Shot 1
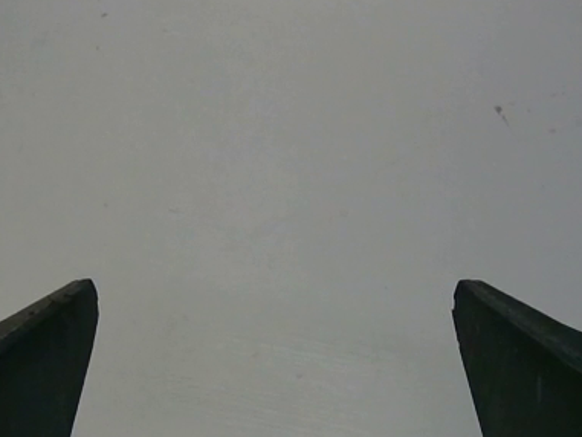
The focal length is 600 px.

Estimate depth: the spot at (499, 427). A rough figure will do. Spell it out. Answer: Twelve centimetres.
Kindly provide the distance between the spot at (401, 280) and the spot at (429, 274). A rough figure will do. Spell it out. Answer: Three centimetres.
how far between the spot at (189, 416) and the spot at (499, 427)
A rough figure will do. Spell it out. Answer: Thirty-seven centimetres.
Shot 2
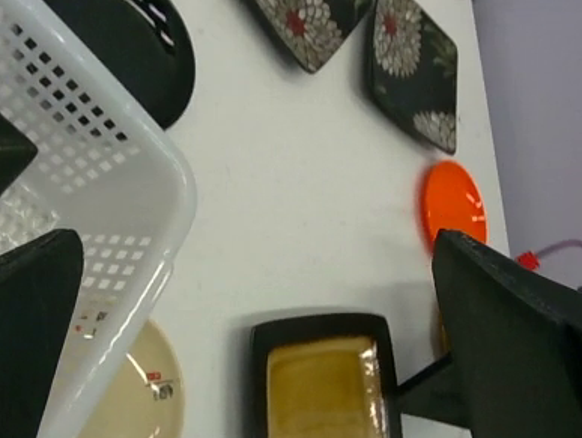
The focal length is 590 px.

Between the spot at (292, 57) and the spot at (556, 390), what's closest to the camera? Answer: The spot at (556, 390).
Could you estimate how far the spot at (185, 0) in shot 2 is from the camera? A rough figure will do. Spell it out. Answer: Fifty-one centimetres.
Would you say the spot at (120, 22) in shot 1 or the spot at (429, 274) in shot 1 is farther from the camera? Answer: The spot at (120, 22) in shot 1.
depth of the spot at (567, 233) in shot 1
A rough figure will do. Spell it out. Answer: Fifty-five centimetres.
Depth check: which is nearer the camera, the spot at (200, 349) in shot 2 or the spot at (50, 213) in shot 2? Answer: The spot at (50, 213) in shot 2.
